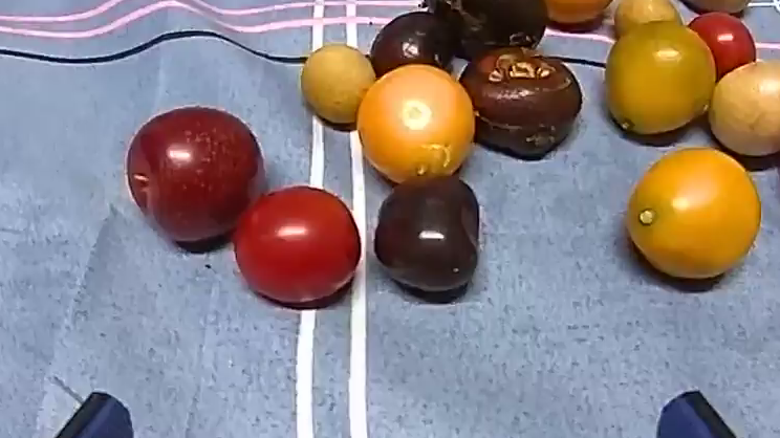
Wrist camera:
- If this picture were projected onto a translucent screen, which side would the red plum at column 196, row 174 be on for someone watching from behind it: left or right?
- right
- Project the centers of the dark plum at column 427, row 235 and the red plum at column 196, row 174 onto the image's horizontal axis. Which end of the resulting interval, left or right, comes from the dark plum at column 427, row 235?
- right
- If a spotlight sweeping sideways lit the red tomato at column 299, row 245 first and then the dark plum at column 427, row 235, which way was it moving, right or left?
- right
